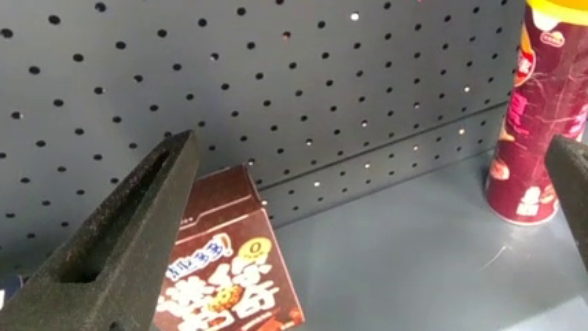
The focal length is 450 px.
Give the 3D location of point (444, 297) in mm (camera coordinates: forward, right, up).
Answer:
(355, 122, -107)

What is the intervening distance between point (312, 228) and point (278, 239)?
34mm

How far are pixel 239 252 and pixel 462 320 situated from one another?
0.19 metres

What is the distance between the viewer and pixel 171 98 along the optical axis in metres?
0.32

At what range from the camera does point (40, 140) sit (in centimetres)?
30.5

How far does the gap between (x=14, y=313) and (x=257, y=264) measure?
0.718 feet

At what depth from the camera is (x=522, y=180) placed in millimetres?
352

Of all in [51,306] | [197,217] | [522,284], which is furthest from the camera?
[522,284]

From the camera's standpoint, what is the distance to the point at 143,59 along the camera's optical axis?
11.44 inches

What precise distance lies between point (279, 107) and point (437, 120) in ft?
0.50

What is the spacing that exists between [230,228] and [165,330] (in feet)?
0.31

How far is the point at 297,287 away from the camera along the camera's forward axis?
0.39 meters

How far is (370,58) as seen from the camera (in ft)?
1.11

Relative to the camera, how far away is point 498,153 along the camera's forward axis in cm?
36.2

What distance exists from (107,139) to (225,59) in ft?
0.32

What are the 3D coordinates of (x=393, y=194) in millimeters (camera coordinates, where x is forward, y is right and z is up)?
(438, 98, -28)

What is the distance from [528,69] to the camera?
0.29 meters

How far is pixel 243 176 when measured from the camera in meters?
0.28

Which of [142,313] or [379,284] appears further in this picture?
[379,284]

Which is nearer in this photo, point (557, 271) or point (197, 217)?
point (197, 217)

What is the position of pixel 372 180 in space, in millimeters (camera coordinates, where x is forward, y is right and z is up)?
(432, 77, -14)

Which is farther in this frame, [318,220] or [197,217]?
[318,220]

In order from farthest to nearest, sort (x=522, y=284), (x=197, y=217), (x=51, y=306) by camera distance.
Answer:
(x=522, y=284) > (x=197, y=217) > (x=51, y=306)
